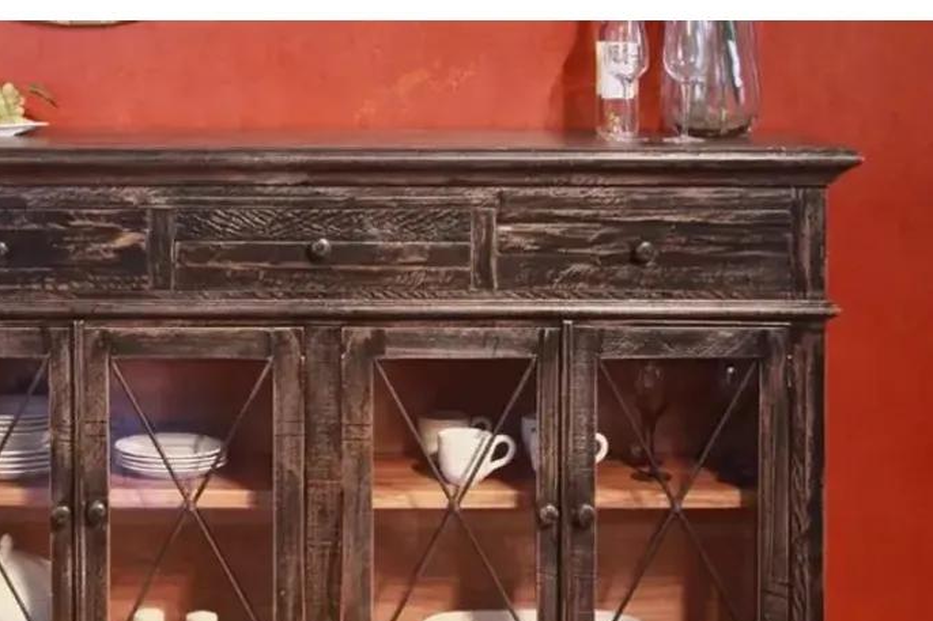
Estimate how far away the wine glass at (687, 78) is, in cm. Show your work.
Edge pixels: (685, 21), (683, 137)
True span ≈ 18.6 cm
Span in the image = √((685 - 683)² + (137 - 21)²) = 116 px
Focal length ≈ 2060 px
Depth = focal length × true span / span in the image = 2060 × 18.6 / 116 = 330.3 cm
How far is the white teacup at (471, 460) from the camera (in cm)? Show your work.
Edge pixels: (436, 454), (515, 454)
True span ≈ 11.6 cm
Span in the image = 515 - 436 = 79 px
Depth = focal length × true span / span in the image = 2060 × 11.6 / 79 = 302.5 cm
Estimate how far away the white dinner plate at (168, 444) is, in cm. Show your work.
Edge pixels: (113, 444), (221, 444)
True span ≈ 16.0 cm
Span in the image = 221 - 113 = 108 px
Depth = focal length × true span / span in the image = 2060 × 16.0 / 108 = 305.2 cm
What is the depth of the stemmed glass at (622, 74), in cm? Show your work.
Edge pixels: (621, 20), (621, 142)
True span ≈ 19.1 cm
Span in the image = 142 - 20 = 122 px
Depth = focal length × true span / span in the image = 2060 × 19.1 / 122 = 322.5 cm
